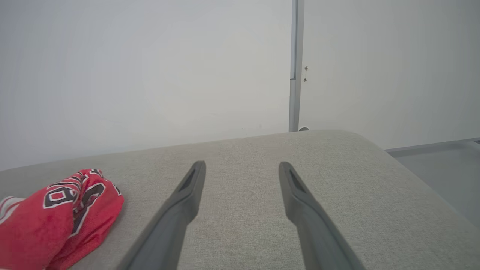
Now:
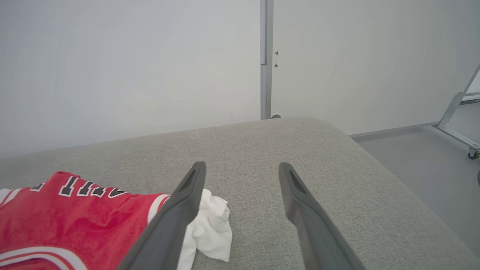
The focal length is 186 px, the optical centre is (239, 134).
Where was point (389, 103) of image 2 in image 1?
[426, 117]
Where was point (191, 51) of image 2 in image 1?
[225, 68]
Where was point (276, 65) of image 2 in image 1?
[305, 79]
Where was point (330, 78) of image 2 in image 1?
[361, 92]
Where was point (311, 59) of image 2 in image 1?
[341, 72]
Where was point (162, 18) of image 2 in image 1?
[201, 39]
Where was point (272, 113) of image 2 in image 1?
[300, 126]
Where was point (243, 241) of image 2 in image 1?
[280, 246]
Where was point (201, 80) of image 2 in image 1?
[233, 94]
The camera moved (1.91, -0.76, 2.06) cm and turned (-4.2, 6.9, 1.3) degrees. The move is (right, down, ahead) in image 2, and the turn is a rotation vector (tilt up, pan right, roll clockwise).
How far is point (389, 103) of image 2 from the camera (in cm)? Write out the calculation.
Match in image 1: (426, 117)
Lens distortion: too large to triangulate
Depth by eye ≈ 84.7 cm
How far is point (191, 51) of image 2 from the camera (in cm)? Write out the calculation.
Match in image 1: (225, 68)
Lens distortion: small
Corrected for the turn = (225, 68) rotated by (4.2, -6.9, -1.3) degrees = (200, 52)
Disparity in x = 200 - 191 = 9 px, too small to triangulate
Depth by eye ≈ 50.6 cm
